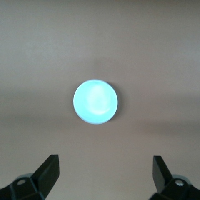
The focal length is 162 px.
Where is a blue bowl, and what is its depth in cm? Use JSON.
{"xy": [95, 101], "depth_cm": 47.5}
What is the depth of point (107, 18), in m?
0.429
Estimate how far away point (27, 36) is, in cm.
45.0
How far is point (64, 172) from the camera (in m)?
0.529
